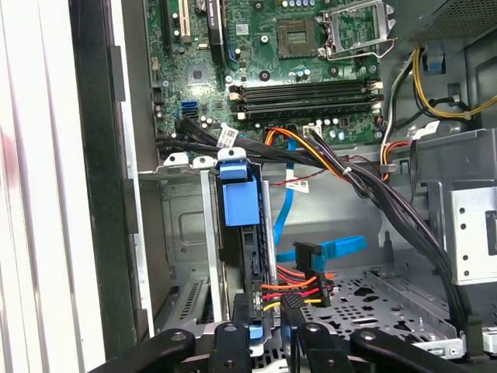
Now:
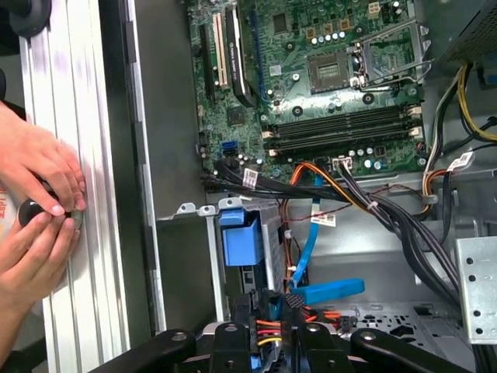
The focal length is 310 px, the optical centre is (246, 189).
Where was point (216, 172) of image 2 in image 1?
[174, 135]
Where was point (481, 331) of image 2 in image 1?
[468, 273]
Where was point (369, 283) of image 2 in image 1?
hidden
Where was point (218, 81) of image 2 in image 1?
[179, 31]
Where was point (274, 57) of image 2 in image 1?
[241, 14]
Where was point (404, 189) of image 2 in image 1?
[362, 161]
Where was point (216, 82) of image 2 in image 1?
[175, 33]
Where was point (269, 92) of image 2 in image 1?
[237, 51]
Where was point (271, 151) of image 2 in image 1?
[240, 115]
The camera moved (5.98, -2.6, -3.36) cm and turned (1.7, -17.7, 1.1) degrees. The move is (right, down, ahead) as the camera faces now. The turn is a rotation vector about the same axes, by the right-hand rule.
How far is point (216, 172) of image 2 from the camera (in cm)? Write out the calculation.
In image 1: (174, 135)
Lens distortion: small
With the camera's turn undone = (174, 135) rotated by (-1.7, 17.7, -1.1) degrees = (270, 146)
Parallax in x = 270 − 216 = 54 px
Pixels from centre = 270 − 246 = 24 px
Depth = (focal length × move right − pixels from centre × move ahead) ÷ parallax = (310 × 5.98 − 24 × (-3.36)) ÷ 54 = (1853.8 − (-80.64)) ÷ 54 = 1934.44 ÷ 54 = 35.8 cm
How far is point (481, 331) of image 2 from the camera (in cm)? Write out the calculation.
In image 1: (468, 273)
Lens distortion: small
With the camera's turn undone = (468, 273) rotated by (-1.7, 17.7, -1.1) degrees = (669, 309)
Parallax in x = 669 − 481 = 188 px
Pixels from centre = 669 − 246 = 423 px
Depth = (focal length × move right − pixels from centre × move ahead) ÷ parallax = (310 × 5.98 − 423 × (-3.36)) ÷ 188 = (1853.8 − (-1421.28)) ÷ 188 = 3275.08 ÷ 188 = 17.4 cm
